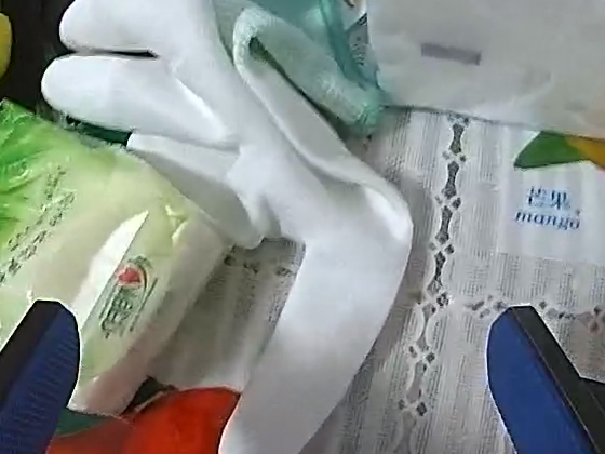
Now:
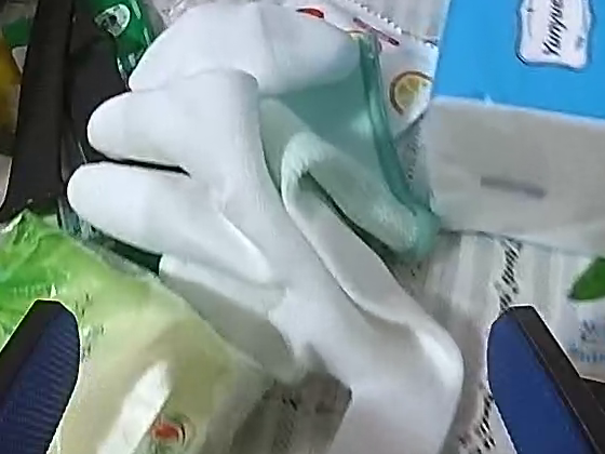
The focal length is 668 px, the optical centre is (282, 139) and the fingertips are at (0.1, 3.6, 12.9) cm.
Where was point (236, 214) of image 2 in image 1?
[191, 76]
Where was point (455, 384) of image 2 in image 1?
[405, 240]
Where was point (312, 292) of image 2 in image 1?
[264, 147]
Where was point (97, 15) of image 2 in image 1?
out of view
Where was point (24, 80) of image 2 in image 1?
[1, 0]
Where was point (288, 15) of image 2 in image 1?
out of view
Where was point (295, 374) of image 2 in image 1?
[253, 239]
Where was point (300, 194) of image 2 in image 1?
[251, 58]
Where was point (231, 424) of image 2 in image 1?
[193, 284]
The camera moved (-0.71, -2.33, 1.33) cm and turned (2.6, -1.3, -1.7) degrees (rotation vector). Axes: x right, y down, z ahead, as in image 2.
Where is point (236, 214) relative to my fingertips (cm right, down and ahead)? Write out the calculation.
Same point in image 1: (191, 76)
Lens distortion: small
With the camera's turn undone = (191, 76) rotated by (-2.6, 1.3, 1.7) degrees = (208, 104)
Parallax in y = 104 - 214 = -110 px
Pixels from centre = 104 - 139 = -35 px
Depth = (focal length · move down - pixels from centre · move ahead) / parallax = (668 · (-2.33) - (-35) · 1.33) / (-110) = (-1556.44 - (-46.55)) / (-110) = -1509.89 / (-110) = 13.7 cm
Right of the camera = (x - centre x) · depth / focal length = (236 - 282) · 13.7 / 668 = -0.9 cm
Down from the camera = (y - centre y) · depth / focal length = (214 - 139) · 13.7 / 668 = 1.5 cm
From the fingertips = (right, down, depth) - fingertips = (-0.9, 1.5, 13.7) - (0.1, 3.6, 12.9) = (-1.0, -2.1, 0.8) cm
Between the fingers? no
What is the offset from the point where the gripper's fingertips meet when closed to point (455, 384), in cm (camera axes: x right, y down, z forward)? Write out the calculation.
Same point in image 1: (405, 240)
Lens distortion: too large to triangulate
Depth by eye ≈ 13.7 cm
Right of the camera ≈ 3.8 cm
Down from the camera ≈ 5.4 cm
From the fingertips = (right, down, depth) - fingertips = (3.8, 5.4, 13.7) - (0.1, 3.6, 12.9) = (3.7, 1.8, 0.8) cm
Between the fingers? no
